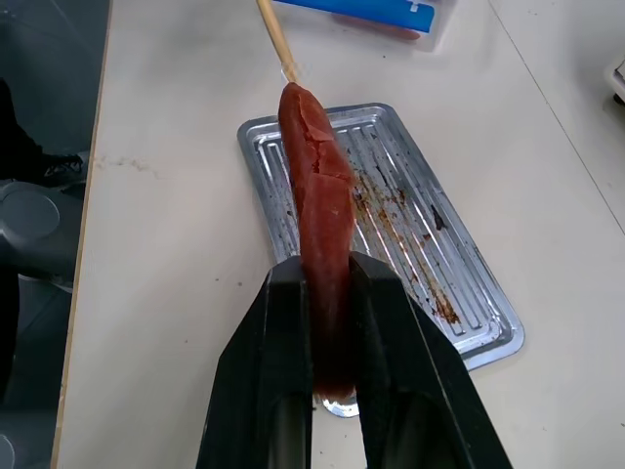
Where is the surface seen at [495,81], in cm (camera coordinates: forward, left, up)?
(36.4, -18.1, 14.4)

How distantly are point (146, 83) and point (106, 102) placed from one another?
0.122 feet

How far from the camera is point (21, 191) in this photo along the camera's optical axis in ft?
1.32

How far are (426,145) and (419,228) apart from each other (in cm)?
8.2

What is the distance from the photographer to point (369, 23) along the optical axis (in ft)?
1.27

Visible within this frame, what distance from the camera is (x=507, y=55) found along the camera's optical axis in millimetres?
383

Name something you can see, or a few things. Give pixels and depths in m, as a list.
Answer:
- silver ridged tray (409,225): 0.285 m

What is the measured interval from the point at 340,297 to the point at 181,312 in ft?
0.63

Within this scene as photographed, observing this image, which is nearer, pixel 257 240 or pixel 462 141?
pixel 257 240

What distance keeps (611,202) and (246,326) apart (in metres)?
0.35

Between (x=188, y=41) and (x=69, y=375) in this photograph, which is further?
(x=188, y=41)

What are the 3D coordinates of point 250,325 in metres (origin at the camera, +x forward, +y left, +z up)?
(0.071, 0.010, -0.017)

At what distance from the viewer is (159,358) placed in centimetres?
23.2

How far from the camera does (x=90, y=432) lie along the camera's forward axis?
20.8 cm

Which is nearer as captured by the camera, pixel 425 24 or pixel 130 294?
pixel 130 294

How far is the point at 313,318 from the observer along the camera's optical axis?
3.15 inches

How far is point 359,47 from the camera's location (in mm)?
371

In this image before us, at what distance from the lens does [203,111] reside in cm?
32.1
